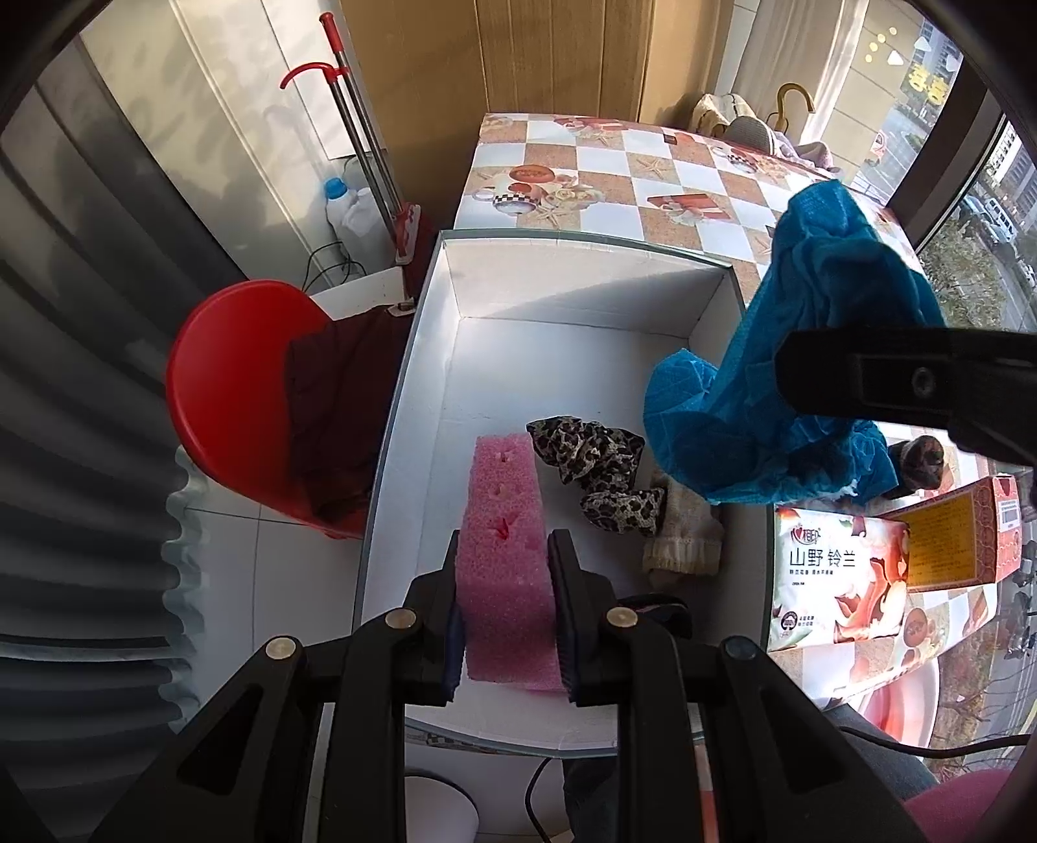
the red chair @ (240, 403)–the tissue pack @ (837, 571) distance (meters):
0.65
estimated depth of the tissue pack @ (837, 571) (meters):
0.18
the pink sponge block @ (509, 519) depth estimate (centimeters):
10
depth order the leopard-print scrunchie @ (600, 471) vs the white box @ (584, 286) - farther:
white box
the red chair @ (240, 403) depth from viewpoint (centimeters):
45
